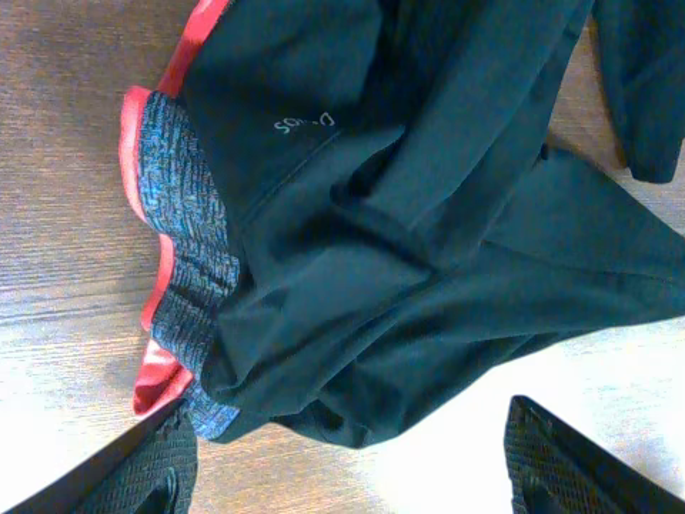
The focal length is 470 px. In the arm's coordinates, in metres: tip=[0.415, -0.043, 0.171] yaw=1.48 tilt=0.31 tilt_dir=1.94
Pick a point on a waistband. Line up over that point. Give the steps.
Waistband: pixel (181, 244)
Going straight down, the gripper lands at: (278, 256)
Error right in the picture ≈ -0.043 m
Error up in the picture ≈ -0.005 m, after correcting for the viewing angle (in raw pixels, the point is above the landing spot)
Picture right, in the arm's axes = (cos(yaw), sin(yaw)) = (cos(1.48), sin(1.48)) = (0.091, 0.996)
Picture up, in the arm's axes = (-sin(yaw), cos(yaw)) = (-0.996, 0.091)
Move = error right * picture right + error up * picture up = -0.043 * (0.091, 0.996) + (-0.005) * (-0.996, 0.091) = (0.001, -0.043) m
Goal = tip + move = (0.415, -0.043) + (0.001, -0.043) = (0.416, -0.086) m
Length of the move = sqrt(0.001^2 + (-0.043)^2) = 0.043 m
Lined up before moving (within 0.02 m)? 0.043 >= 0.02, so no
